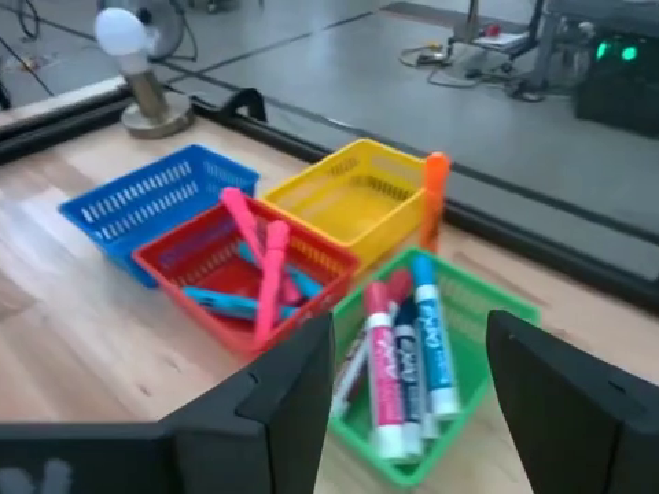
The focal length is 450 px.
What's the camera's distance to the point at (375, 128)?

2.49 m

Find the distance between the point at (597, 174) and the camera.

2.02 m

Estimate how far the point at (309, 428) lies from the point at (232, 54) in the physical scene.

3.90 m

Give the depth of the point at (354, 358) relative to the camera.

0.30 m

